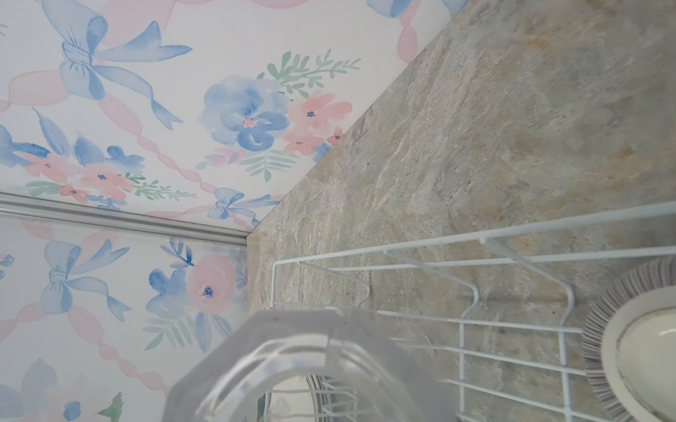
The spot at pixel 381,0 lies at roughly 15.9 inches from the camera.
The spot at pixel 562,65 lies at roughly 12.0 inches from the camera.
The spot at pixel 304,342 lies at roughly 2.9 inches from the camera.
The spot at pixel 671,124 lies at roughly 9.5 inches from the camera.
